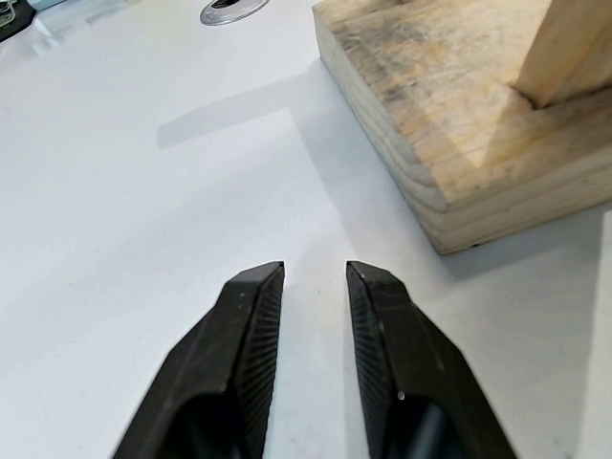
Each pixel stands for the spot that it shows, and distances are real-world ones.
est. distance the spot at pixel 251,137 to the spot at pixel 507,57:
4.6 inches
est. distance the spot at pixel 568,344 to the spot at pixel 459,127:
2.8 inches
est. distance the spot at pixel 318,405 to the spot at pixel 461,157:
3.3 inches
depth of the spot at pixel 251,137:
6.2 inches
the spot at pixel 459,127 depth estimate:
3.5 inches
